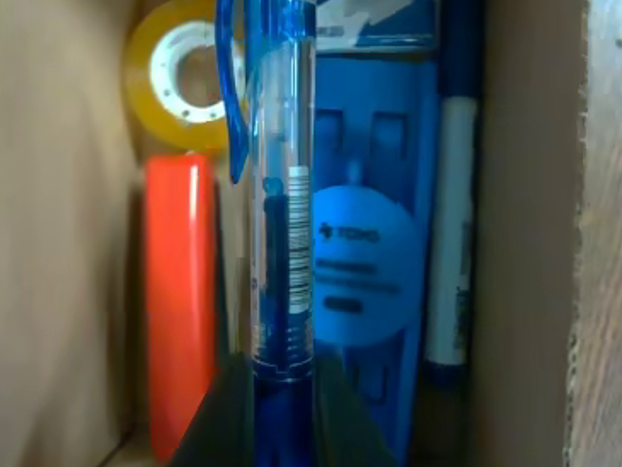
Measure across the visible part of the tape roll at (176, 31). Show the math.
Physical size ≈ 5.2 cm
Edges: (166, 4), (179, 146)
Size in the image = √((179 - 166)² + (146 - 4)²) = 143 px
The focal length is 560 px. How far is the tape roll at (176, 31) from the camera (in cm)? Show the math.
Depth = focal length · physical size / size in the image = 560 · 5.2 / 143 = 20.4 cm
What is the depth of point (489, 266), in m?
0.175
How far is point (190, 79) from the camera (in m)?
0.210
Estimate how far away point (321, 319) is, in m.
0.187
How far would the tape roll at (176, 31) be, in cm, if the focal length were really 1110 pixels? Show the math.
Depth = focal length · physical size / size in the image = 1110 · 5.2 / 143 = 40.4 cm
